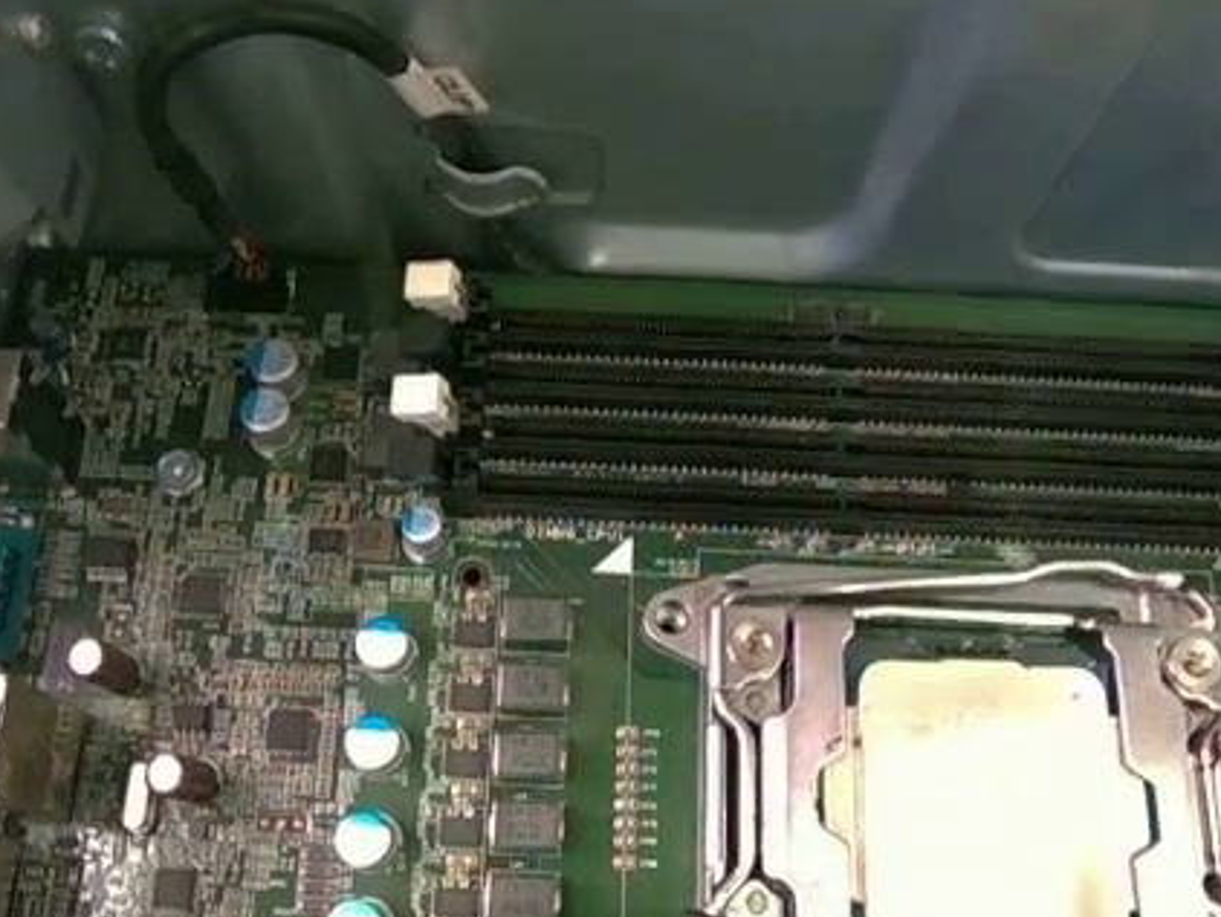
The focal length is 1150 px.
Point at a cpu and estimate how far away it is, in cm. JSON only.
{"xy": [970, 808], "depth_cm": 17.0}
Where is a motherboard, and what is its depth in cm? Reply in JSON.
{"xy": [244, 785], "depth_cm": 17.6}
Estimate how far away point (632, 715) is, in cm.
18.0
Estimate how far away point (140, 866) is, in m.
0.17
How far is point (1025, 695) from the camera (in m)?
0.18
